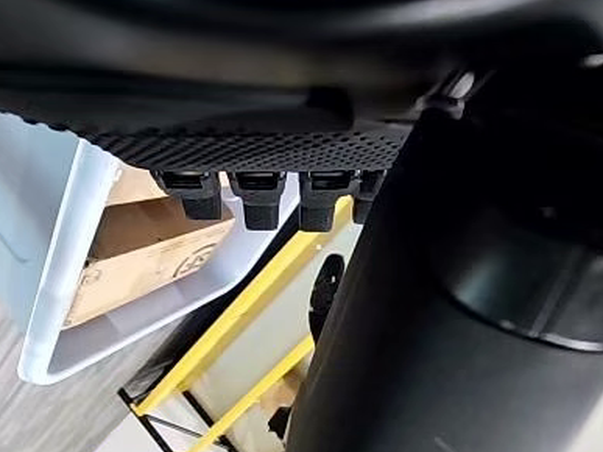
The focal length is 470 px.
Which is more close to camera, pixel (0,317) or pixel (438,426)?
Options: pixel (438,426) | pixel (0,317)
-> pixel (438,426)
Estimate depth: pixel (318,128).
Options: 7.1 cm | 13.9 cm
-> 7.1 cm
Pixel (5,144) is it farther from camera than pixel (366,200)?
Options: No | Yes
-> Yes
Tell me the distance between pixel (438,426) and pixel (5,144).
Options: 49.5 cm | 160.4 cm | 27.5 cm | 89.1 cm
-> 49.5 cm
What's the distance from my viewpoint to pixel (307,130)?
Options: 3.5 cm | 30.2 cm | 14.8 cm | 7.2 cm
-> 7.2 cm
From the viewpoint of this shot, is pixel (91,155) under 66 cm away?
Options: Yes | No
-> Yes
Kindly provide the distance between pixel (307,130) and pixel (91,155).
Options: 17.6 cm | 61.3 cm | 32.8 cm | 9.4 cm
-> 32.8 cm
